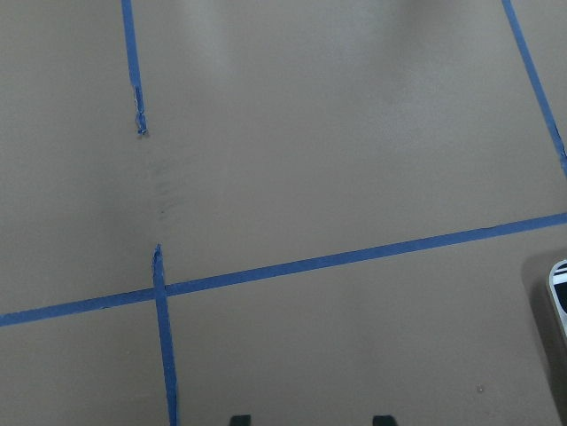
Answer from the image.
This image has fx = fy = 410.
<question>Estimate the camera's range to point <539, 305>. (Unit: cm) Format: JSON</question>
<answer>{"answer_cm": 37.1}</answer>
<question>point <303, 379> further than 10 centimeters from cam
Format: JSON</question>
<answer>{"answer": true}</answer>
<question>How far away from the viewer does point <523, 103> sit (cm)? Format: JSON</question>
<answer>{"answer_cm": 41.6}</answer>
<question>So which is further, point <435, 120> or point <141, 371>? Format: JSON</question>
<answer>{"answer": "point <435, 120>"}</answer>
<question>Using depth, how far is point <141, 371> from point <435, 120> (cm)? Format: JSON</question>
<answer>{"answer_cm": 35.7}</answer>
